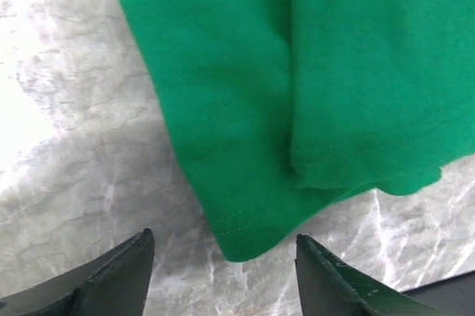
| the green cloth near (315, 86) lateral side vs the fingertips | right |
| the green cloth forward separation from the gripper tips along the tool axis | 3 centimeters |
